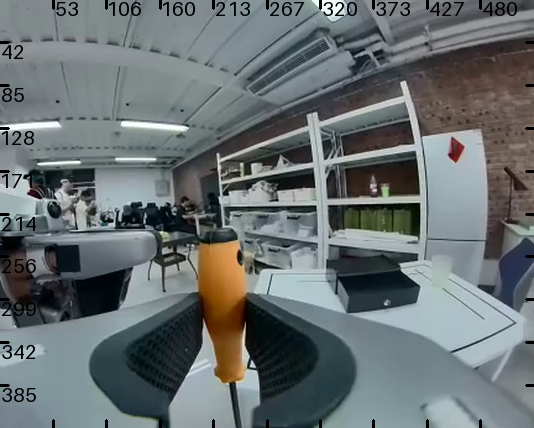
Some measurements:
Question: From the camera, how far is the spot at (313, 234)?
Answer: About 7.5 ft from the camera.

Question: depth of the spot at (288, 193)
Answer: Looks like 7.9 ft.

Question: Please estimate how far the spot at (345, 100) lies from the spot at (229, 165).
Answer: roughly 7.8 ft

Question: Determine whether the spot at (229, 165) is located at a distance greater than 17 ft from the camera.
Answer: no

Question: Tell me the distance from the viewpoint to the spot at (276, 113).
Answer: It's about 9.9 ft away.

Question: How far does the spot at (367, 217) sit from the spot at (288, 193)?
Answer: Looks like 3.2 ft.

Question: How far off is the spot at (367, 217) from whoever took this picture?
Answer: Its depth is about 6.6 ft.

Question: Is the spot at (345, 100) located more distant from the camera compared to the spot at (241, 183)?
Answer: no

